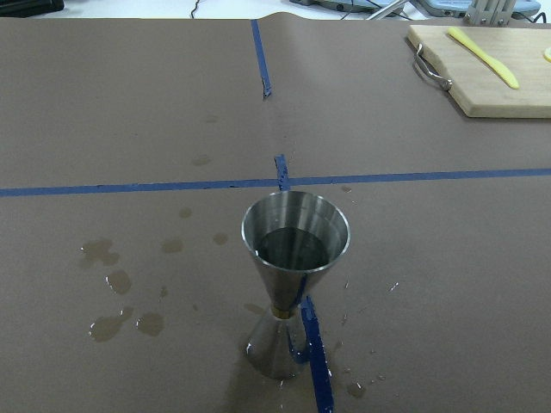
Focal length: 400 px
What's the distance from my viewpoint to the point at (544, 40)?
The point at (544, 40) sits about 60.5 cm away.
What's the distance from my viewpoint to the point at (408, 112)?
The point at (408, 112) sits about 47.0 cm away.
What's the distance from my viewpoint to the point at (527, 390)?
The point at (527, 390) sits about 24.6 cm away.
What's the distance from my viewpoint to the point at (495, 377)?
The point at (495, 377) sits about 25.1 cm away.
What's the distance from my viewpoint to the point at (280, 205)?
The point at (280, 205) sits about 19.4 cm away.
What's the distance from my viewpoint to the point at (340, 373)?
The point at (340, 373) sits about 24.9 cm away.
